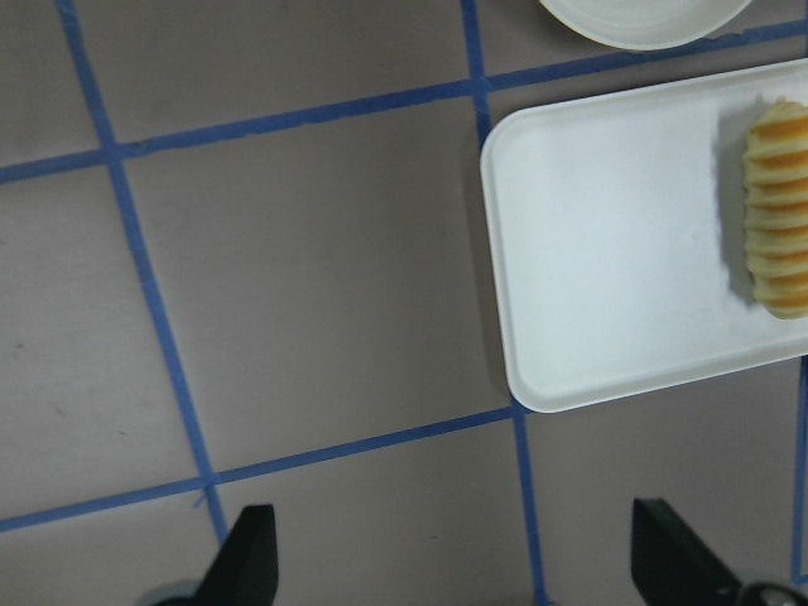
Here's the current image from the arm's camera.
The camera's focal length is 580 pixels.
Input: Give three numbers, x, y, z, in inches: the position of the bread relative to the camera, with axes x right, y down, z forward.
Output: (9.6, -3.7, 15.3)
